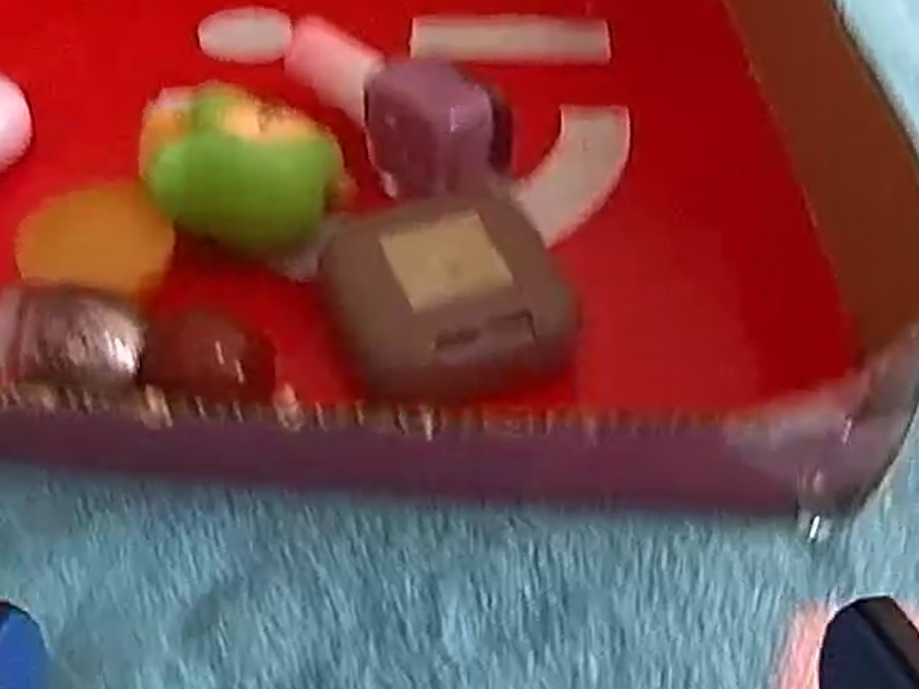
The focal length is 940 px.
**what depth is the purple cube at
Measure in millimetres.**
About 210 millimetres.

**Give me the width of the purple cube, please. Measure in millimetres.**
Around 36 millimetres across.

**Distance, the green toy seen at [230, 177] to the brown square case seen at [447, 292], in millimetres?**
It's about 54 millimetres.

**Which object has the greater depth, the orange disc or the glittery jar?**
The orange disc is farther.

